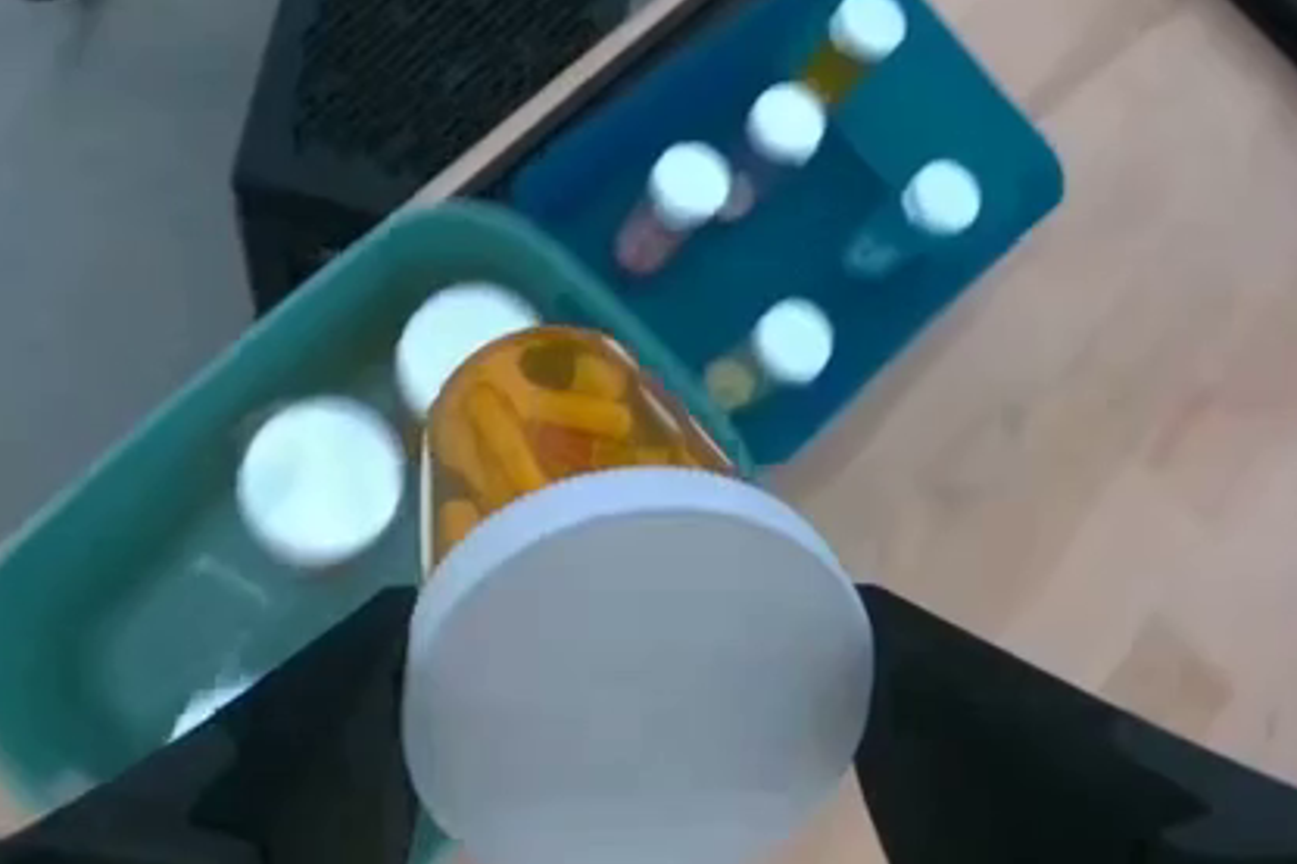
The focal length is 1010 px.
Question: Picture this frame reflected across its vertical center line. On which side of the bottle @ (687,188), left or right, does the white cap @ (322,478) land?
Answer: right

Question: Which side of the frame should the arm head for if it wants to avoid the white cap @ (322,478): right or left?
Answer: right

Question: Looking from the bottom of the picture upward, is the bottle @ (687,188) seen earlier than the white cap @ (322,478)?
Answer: no

